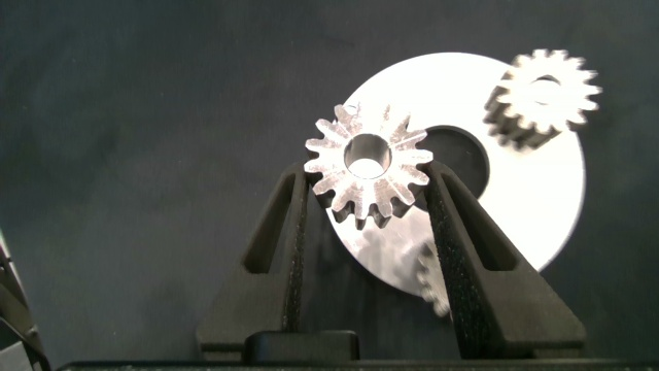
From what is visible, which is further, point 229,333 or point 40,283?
point 40,283

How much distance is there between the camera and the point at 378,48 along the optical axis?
0.212m

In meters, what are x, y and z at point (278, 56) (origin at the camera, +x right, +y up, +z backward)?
(-0.038, 0.088, -0.226)

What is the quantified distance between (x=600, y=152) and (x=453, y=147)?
0.248 ft

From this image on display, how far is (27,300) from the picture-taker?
23.3cm

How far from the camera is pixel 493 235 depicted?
0.087 meters

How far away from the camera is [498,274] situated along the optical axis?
0.248 ft

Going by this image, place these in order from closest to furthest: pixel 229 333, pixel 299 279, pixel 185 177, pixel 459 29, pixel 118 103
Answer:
pixel 229 333 < pixel 299 279 < pixel 459 29 < pixel 185 177 < pixel 118 103

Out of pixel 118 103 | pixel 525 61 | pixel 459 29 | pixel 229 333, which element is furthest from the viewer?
pixel 118 103

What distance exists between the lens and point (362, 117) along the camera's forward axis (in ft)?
0.374

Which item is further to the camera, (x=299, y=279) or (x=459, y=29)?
(x=459, y=29)

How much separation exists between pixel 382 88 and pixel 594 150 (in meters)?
0.120

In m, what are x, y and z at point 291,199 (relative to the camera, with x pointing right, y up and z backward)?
(-0.013, -0.004, -0.100)

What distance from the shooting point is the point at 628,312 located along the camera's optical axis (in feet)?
0.540

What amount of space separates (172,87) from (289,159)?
10.6 centimetres

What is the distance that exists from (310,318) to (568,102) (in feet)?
0.573

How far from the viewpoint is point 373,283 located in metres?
0.191

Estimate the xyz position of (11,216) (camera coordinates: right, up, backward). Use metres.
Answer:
(-0.240, -0.023, -0.247)

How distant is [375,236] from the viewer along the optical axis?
18.7 cm

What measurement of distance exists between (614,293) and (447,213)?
13.8 cm

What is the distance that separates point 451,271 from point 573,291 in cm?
12.2

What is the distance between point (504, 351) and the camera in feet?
0.210

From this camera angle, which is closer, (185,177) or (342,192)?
(342,192)
